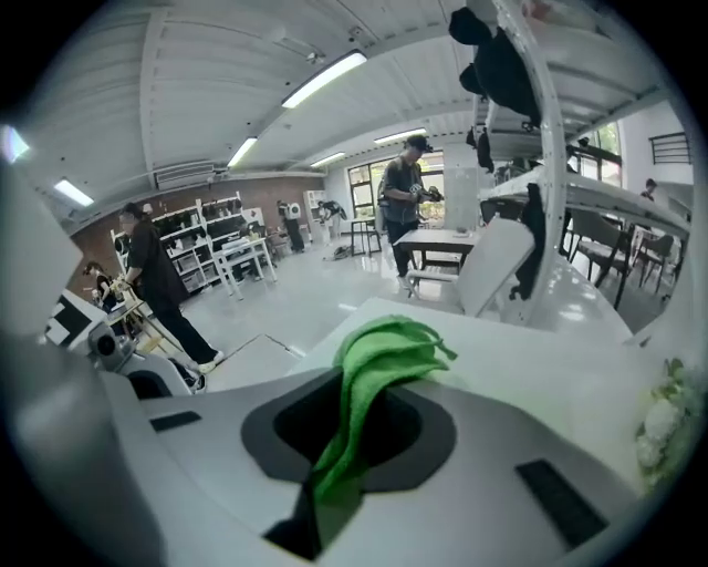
Q: Can you see whether the surface at <349, 290> or the surface at <238, 344> is farther from the camera?
[A] the surface at <349, 290>
[B] the surface at <238, 344>
A: A
Q: Which one is farther, camera-wise: the surface at <263, 233> or the surface at <257, 312>?
[A] the surface at <257, 312>
[B] the surface at <263, 233>
A: B
Q: what is distance of the surface at <352, 372> to the camera
[A] 0.09 meters
[B] 0.02 meters
[C] 0.05 meters
[D] 0.01 meters
A: A
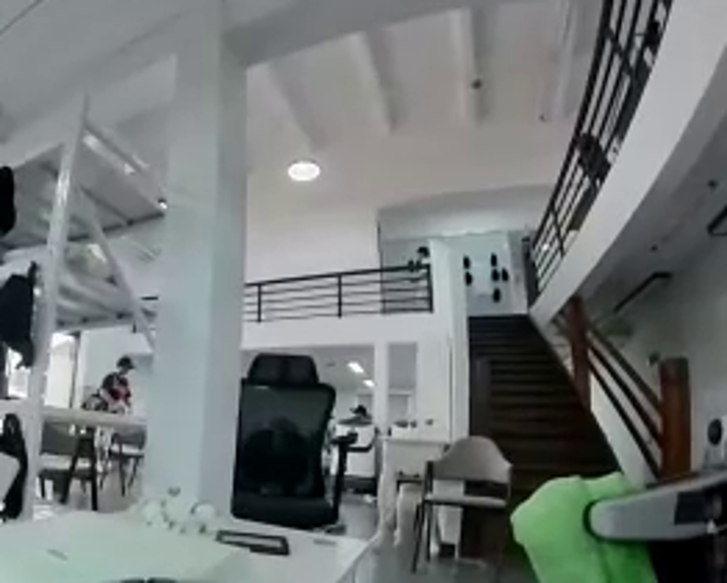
Q: Can you see whether the surface at <217, 68> or the surface at <184, 348> is farther from the camera?
[A] the surface at <217, 68>
[B] the surface at <184, 348>
A: A
Q: Which one is farther, camera-wise: the surface at <237, 265> or the surface at <453, 531>?
[A] the surface at <453, 531>
[B] the surface at <237, 265>
A: A
Q: what is distance of the surface at <473, 390> to the camera
[A] 5.33 meters
[B] 3.06 meters
A: B
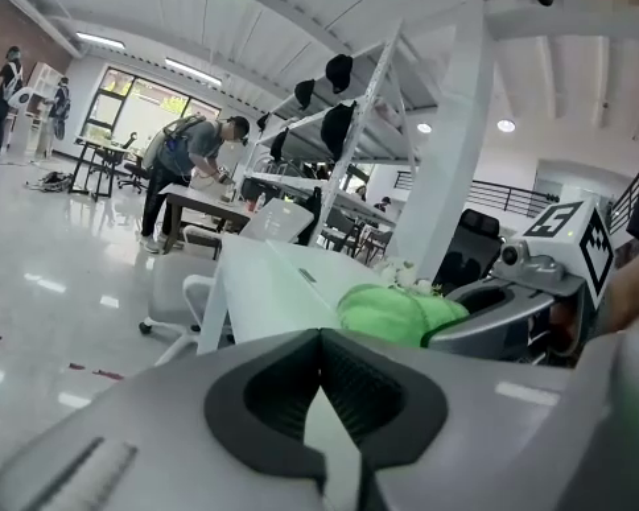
Q: Can you see whether the surface at <424, 337> or the surface at <218, 61> is farther from the camera?
[A] the surface at <424, 337>
[B] the surface at <218, 61>
A: B
Q: Which one is farther, camera-wise: the surface at <283, 165> or the surface at <457, 135>?
[A] the surface at <283, 165>
[B] the surface at <457, 135>
A: A
Q: what is distance of the surface at <320, 137> to the camera
[A] 2.69 meters
[B] 1.36 meters
A: B
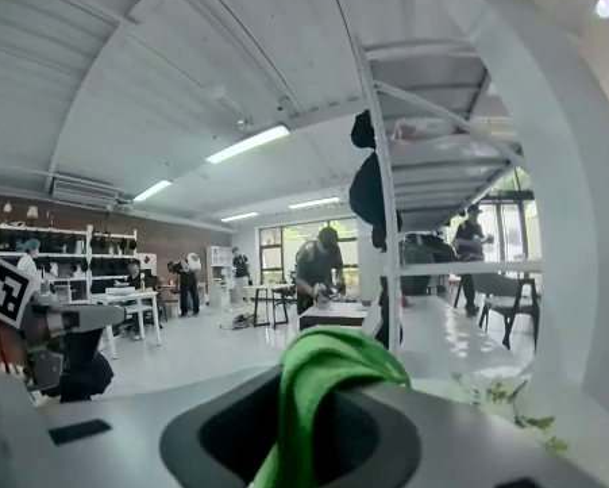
Q: Can you see whether the surface at <188, 181> or the surface at <400, 223> is farther from the camera?
[A] the surface at <188, 181>
[B] the surface at <400, 223>
A: A
Q: Which one is farther, camera-wise: the surface at <351, 380> or the surface at <376, 183>?
[A] the surface at <351, 380>
[B] the surface at <376, 183>
A: B
Q: what is distance of the surface at <192, 337> to the camera
[A] 1.81 meters
[B] 2.76 meters
A: B
